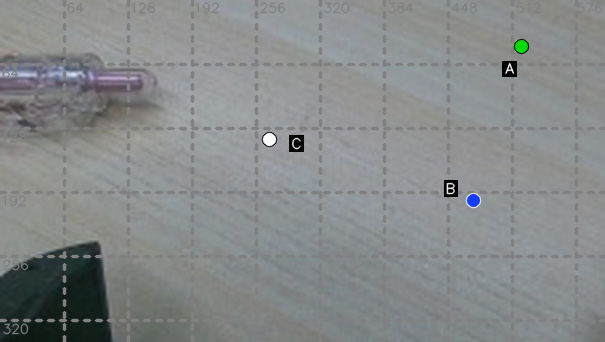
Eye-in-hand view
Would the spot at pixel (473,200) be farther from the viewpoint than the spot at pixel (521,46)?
No.
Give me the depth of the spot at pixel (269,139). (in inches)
4.7 inches.
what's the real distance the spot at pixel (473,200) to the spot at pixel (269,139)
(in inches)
1.7 inches.
